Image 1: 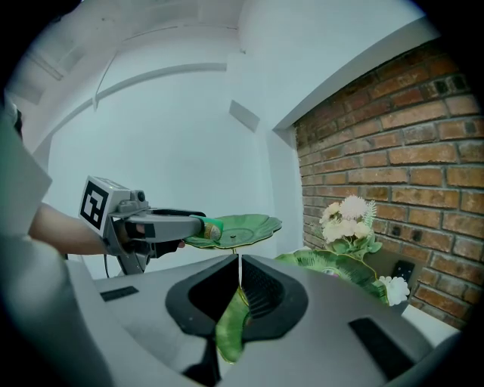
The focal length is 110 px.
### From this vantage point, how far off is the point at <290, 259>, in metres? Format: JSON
{"estimate_m": 0.210}

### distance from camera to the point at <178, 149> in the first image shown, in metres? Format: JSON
{"estimate_m": 0.636}

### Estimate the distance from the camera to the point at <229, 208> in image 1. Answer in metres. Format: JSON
{"estimate_m": 0.714}

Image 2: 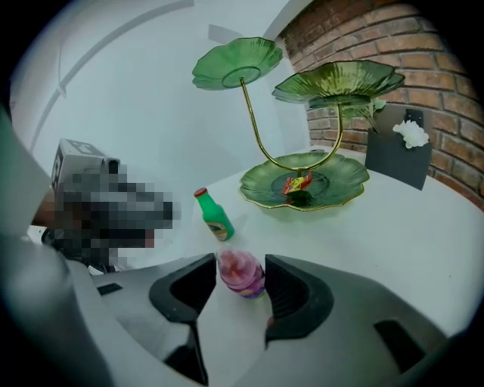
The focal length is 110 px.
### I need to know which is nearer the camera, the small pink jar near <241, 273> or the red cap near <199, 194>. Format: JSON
{"estimate": "small pink jar"}

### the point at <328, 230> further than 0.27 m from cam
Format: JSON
{"estimate": false}

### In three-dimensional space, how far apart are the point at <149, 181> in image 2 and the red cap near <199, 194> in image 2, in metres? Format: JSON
{"estimate_m": 0.771}

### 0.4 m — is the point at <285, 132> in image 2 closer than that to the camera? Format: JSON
{"estimate": false}

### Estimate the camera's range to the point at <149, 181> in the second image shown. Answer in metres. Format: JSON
{"estimate_m": 0.647}

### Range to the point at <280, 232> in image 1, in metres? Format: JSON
{"estimate_m": 0.671}

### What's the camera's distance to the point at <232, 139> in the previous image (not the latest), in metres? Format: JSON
{"estimate_m": 0.698}

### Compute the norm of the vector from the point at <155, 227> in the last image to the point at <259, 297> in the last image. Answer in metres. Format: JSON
{"estimate_m": 0.127}

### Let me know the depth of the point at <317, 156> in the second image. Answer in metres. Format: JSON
{"estimate_m": 0.259}

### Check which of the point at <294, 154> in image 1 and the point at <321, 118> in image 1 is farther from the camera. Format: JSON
{"estimate": "point at <294, 154> in image 1"}

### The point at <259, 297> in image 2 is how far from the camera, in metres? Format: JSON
{"estimate_m": 0.099}

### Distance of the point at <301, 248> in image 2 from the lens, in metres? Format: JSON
{"estimate_m": 0.131}

